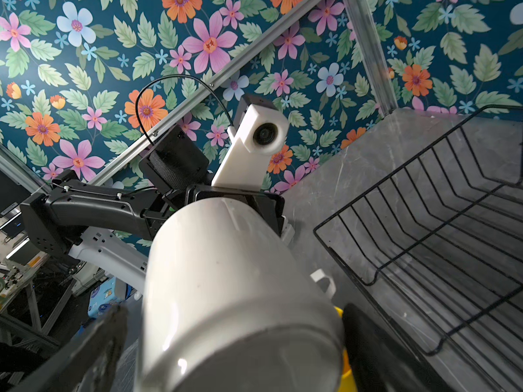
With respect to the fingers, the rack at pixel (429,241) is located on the right.
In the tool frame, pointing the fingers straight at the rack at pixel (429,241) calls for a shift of 33 cm right and 15 cm down.
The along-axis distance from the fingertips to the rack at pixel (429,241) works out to 23 cm.
